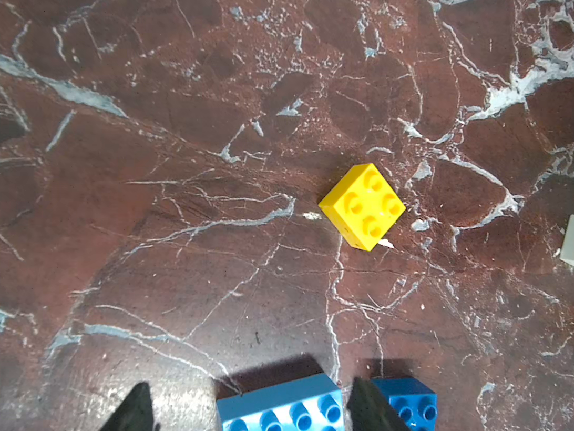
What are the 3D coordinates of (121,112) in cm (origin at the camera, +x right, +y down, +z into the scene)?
(-8.1, -4.7, 16.3)

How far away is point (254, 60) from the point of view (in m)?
0.186

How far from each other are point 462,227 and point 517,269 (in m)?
0.054

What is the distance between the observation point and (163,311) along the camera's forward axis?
6.92 inches

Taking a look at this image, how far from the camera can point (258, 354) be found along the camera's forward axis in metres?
0.196

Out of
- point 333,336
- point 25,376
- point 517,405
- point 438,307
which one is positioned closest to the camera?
point 25,376

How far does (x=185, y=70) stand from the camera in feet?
0.567

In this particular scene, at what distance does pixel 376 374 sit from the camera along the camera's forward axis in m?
0.224

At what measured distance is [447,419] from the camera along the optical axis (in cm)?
24.4

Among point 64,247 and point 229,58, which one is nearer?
point 64,247

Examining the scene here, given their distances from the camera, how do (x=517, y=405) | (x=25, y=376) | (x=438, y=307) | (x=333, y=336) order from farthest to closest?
(x=517, y=405), (x=438, y=307), (x=333, y=336), (x=25, y=376)

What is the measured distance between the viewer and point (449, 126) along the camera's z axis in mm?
234

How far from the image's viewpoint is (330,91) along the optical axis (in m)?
0.203

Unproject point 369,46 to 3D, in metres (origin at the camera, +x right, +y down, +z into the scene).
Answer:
(0.048, -0.095, 0.211)

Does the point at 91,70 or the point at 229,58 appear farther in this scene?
the point at 229,58

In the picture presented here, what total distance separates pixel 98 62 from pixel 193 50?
1.84 inches

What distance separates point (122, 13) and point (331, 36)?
0.113m

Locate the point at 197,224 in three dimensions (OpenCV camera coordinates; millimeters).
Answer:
(-47, 4, 180)

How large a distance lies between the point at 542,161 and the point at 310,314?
0.639 ft

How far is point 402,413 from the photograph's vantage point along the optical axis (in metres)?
0.208

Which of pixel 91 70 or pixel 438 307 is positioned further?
pixel 438 307

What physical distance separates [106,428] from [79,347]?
0.108 metres

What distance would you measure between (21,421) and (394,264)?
0.208 metres
